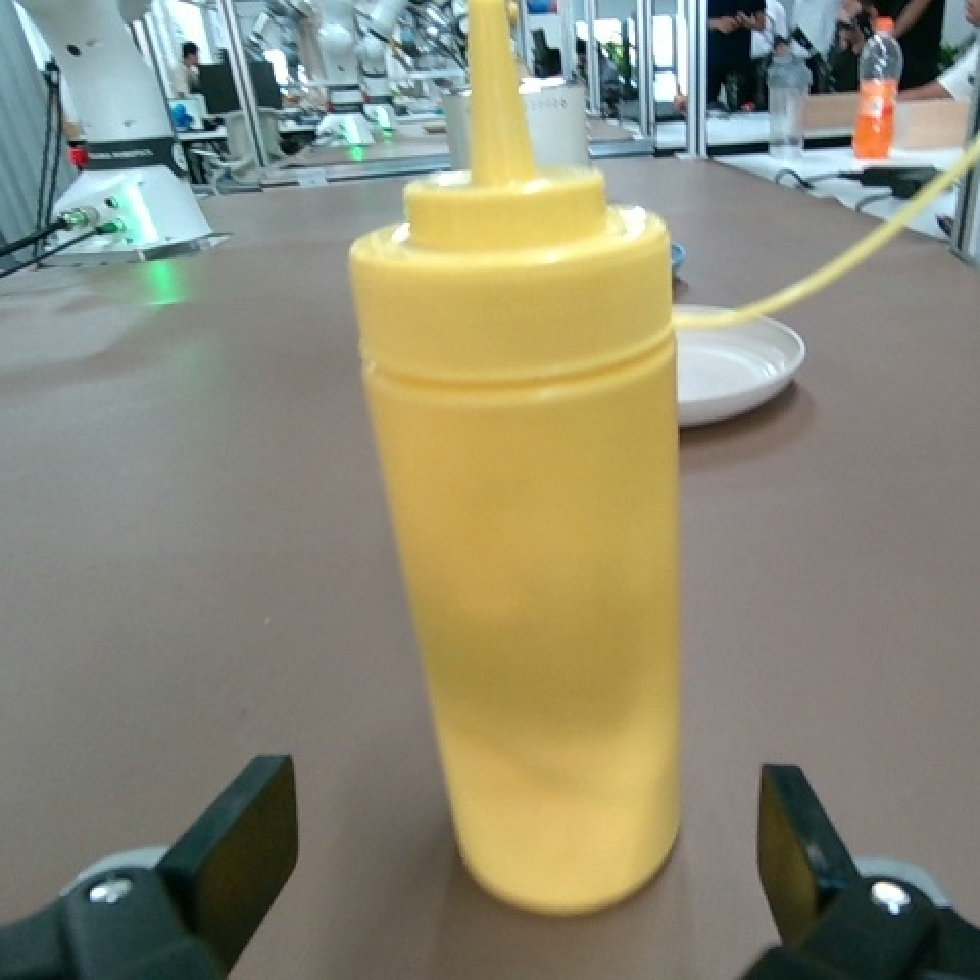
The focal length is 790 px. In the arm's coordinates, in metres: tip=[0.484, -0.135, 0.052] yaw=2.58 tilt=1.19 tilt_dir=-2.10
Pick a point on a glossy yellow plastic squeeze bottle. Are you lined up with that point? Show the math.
Glossy yellow plastic squeeze bottle: at (515, 305)
Spot straight below the gripper: (562, 948)
Offset right in the image ~ 0.007 m, ignoring height (the point only appears left of the landing spot because of the viewpoint)
Offset up in the image ~ 0.008 m
Image right, in the arm's axes = (cos(yaw), sin(yaw)) = (cos(2.58), sin(2.58)) = (-0.846, 0.533)
Image up, in the arm's axes = (-sin(yaw), cos(yaw)) = (-0.533, -0.846)
Move = offset right * image right + offset up * image up = 0.007 * (-0.846, 0.533) + 0.008 * (-0.533, -0.846) = (-0.010, -0.003) m
New position = tip + move = (0.484, -0.135) + (-0.010, -0.003) = (0.474, -0.138) m
Length of the move = sqrt((-0.010)**2 + (-0.003)**2) = 0.010 m
Lined up (within 0.02 m)? 0.010 < 0.02, so yes
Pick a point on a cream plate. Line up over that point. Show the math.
Cream plate: at (733, 368)
Spot straight below the gripper: (562, 948)
Offset right in the image ~ 0.108 m
Offset up in the image ~ 0.388 m
Image right, in the arm's axes = (cos(yaw), sin(yaw)) = (cos(2.58), sin(2.58)) = (-0.846, 0.533)
Image up, in the arm's axes = (-sin(yaw), cos(yaw)) = (-0.533, -0.846)
Move = offset right * image right + offset up * image up = 0.108 * (-0.846, 0.533) + 0.388 * (-0.533, -0.846) = (-0.298, -0.271) m
New position = tip + move = (0.484, -0.135) + (-0.298, -0.271) = (0.186, -0.406) m
Length of the move = sqrt((-0.298)**2 + (-0.271)**2) = 0.403 m
Lined up to begin with (within 0.02 m)? 0.403 >= 0.02, so no
